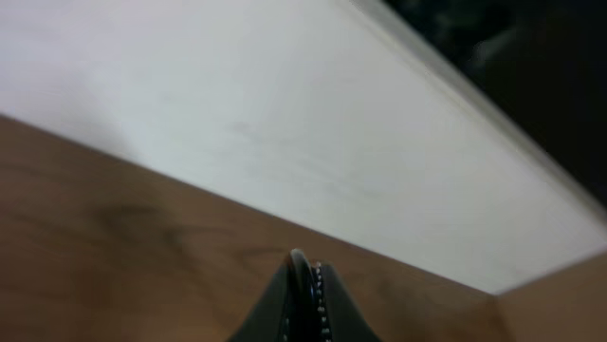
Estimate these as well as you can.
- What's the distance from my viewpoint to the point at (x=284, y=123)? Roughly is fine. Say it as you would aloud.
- Forty-four centimetres.
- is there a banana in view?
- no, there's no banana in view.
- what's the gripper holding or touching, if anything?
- it doesn't look like it's holding anything that can be seen here.
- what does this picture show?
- a blurry, tilted view of a brown wood-like surface next to a big plain white area, with a dark area in the upper right corner and the black tip of what looks like the gripper at the bottom.
